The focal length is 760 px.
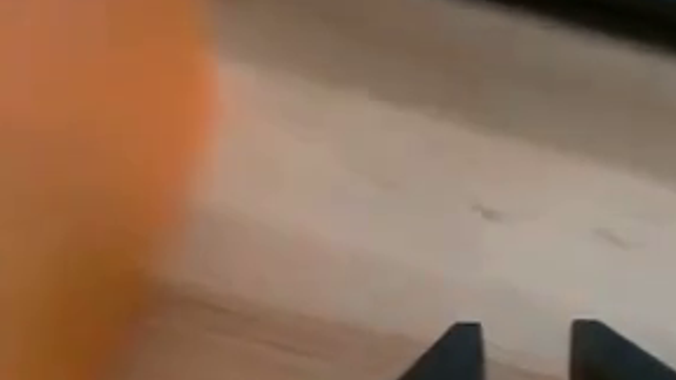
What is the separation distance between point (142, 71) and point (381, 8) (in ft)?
0.152

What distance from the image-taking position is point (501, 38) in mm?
146

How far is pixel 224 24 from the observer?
153 mm

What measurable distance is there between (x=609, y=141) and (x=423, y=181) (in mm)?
36

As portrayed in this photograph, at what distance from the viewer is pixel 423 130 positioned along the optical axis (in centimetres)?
14.2

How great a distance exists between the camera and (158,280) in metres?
0.139

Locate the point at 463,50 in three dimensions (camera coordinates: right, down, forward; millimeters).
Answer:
(25, -27, 146)

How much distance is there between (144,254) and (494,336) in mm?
62

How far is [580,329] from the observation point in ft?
0.310

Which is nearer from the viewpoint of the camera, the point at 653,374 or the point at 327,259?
the point at 653,374

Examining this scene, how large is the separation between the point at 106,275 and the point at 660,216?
3.87 inches

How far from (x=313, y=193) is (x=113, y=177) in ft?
0.114

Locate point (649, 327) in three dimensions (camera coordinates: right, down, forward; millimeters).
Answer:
(55, 24, 127)

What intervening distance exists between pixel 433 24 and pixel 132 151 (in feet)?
0.198

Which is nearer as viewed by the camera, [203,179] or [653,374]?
[653,374]

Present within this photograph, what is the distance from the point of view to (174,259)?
14.0 cm

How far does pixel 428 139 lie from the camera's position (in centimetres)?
14.2

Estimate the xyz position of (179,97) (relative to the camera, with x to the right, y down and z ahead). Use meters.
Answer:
(-0.028, -0.017, 0.146)

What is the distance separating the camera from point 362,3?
5.94 inches

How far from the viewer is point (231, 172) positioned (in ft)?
0.472
